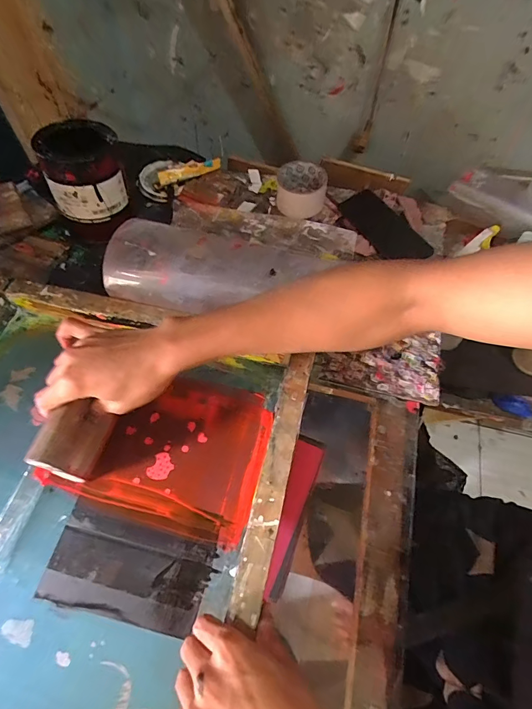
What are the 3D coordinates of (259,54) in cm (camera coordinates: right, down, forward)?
(-1.3, -60.4, 75.8)

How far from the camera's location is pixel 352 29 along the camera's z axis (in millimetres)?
703

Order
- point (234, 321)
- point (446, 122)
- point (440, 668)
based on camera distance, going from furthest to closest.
point (446, 122) > point (440, 668) > point (234, 321)

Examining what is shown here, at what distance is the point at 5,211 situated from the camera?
51.8 centimetres

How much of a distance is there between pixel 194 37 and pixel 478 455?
1234 millimetres

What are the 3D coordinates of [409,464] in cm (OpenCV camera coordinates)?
(16.8, 12.8, 43.9)

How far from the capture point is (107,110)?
87.0 centimetres

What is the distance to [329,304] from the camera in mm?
331

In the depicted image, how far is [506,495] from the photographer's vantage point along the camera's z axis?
1.004 metres

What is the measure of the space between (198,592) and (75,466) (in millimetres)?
172

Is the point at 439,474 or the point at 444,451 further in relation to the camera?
the point at 444,451

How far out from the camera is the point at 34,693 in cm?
32.3

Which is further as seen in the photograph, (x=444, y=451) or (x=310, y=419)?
(x=444, y=451)

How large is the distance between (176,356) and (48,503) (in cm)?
23.2

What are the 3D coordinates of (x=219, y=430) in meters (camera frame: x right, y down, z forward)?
(-0.055, 0.089, 0.445)

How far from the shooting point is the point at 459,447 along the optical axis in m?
1.070

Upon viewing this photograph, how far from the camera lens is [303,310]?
337 mm

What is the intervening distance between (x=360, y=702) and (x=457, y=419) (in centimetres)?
90.9

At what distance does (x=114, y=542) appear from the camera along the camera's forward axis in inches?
15.06

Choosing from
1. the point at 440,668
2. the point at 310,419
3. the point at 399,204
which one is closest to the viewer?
the point at 440,668

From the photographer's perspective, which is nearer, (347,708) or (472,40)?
(347,708)

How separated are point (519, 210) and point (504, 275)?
618mm

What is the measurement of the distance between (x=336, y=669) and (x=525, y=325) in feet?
1.626
